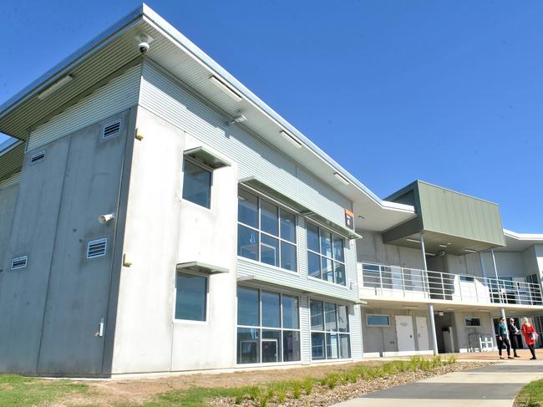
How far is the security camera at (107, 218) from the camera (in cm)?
1062.5
